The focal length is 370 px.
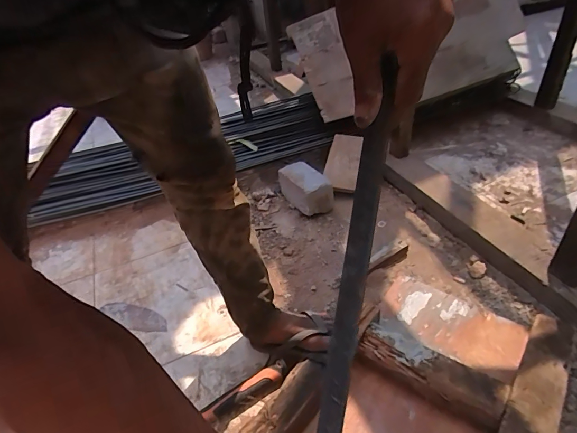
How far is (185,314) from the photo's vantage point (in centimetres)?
94.7

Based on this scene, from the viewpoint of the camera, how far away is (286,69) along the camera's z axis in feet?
7.065

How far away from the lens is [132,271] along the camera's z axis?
3.615ft

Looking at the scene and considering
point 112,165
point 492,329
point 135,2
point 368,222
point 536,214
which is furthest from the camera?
point 112,165

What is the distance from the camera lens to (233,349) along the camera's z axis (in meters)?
0.857

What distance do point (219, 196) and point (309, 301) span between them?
18.42 inches

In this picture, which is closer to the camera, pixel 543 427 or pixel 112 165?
pixel 543 427

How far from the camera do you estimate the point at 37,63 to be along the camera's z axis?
40.8 cm

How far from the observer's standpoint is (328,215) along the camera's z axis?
3.955ft

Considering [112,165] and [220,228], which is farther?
[112,165]

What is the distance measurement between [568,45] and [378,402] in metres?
1.183

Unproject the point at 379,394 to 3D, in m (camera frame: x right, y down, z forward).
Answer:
(0.174, 0.341, 0.712)

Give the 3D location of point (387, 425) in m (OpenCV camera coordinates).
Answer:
(0.179, 0.379, 0.675)

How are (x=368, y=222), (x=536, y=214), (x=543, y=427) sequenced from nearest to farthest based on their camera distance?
1. (x=368, y=222)
2. (x=543, y=427)
3. (x=536, y=214)

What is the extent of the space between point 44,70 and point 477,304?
0.927m

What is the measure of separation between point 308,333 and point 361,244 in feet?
1.604

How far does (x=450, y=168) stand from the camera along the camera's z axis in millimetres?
1288

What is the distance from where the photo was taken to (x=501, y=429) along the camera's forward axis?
1.930 feet

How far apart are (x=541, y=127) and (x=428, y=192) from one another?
1.921 ft

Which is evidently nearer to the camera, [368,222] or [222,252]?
[368,222]

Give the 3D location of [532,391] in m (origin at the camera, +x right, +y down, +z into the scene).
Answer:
(0.416, 0.298, 0.633)

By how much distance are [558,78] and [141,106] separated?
1.290 meters

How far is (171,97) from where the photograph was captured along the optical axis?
18.59 inches
